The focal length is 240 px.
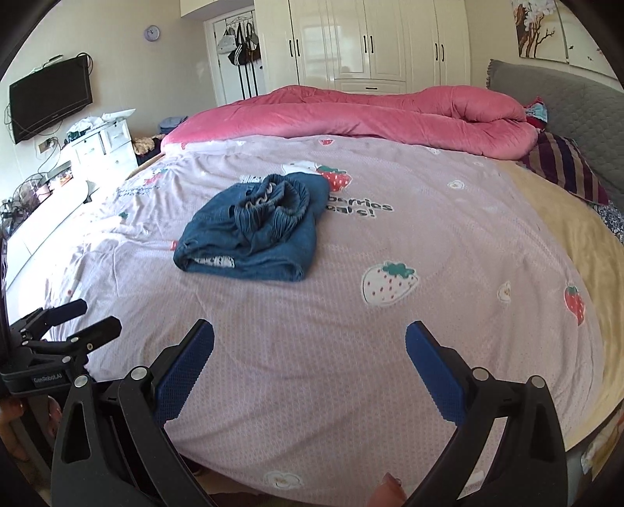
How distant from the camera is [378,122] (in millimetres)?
632

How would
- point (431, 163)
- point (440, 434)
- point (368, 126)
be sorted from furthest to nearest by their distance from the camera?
point (368, 126) > point (431, 163) > point (440, 434)

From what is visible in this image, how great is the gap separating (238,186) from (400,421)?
369mm

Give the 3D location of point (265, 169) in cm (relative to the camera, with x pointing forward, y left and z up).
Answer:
(52.1, 10.2, 20.3)

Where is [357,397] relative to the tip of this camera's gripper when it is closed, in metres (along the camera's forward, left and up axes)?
(0.032, -0.036, -0.073)

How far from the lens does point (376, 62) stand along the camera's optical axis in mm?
1875

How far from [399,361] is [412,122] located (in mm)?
718

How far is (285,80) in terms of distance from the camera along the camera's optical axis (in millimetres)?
2201

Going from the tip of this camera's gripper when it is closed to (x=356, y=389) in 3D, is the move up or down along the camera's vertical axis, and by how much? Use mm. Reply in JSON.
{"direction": "down", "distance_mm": 68}

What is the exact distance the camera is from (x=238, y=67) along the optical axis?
2.501 metres

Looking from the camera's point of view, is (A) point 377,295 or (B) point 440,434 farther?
(A) point 377,295

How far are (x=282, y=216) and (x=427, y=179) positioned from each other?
1.061ft

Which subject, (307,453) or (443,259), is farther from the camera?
(443,259)

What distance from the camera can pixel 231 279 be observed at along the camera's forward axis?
0.277 meters

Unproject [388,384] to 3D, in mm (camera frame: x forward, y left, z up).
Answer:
(164, -63, -101)

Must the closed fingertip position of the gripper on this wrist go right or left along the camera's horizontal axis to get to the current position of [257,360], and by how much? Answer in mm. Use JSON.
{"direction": "left", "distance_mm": 47}

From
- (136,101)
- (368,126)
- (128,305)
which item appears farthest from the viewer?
(136,101)

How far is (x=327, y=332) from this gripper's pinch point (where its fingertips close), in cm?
8.5

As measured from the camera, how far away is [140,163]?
145.7 cm

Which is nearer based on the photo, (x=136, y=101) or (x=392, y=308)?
(x=392, y=308)

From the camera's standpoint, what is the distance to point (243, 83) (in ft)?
8.818

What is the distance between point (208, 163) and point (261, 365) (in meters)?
0.630

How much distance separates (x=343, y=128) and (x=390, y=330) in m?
0.658

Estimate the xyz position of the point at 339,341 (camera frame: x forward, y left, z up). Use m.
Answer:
(0.199, -0.026, -0.073)

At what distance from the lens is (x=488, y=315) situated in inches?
7.38

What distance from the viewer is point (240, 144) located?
0.701 meters

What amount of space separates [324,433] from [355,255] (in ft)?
0.652
